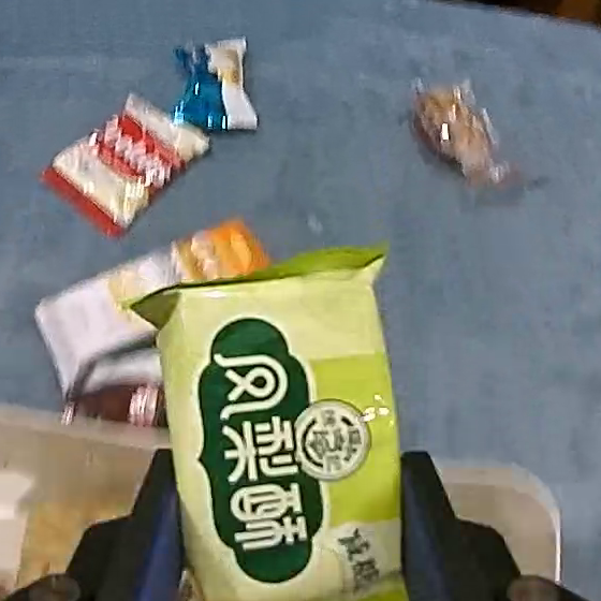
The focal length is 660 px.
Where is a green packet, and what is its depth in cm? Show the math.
Location: (290, 428)
Opposite edges: (170, 449), (397, 424)
Apparent size = √((397 − 170)² + (449 − 424)²) = 228 px
Real size ≈ 3.9 cm
Distance from the camera = focal length × real size / apparent size = 660 × 3.9 / 228 = 11.3 cm
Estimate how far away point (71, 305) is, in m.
0.32
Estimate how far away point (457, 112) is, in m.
0.38
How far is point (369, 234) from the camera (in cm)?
36.8
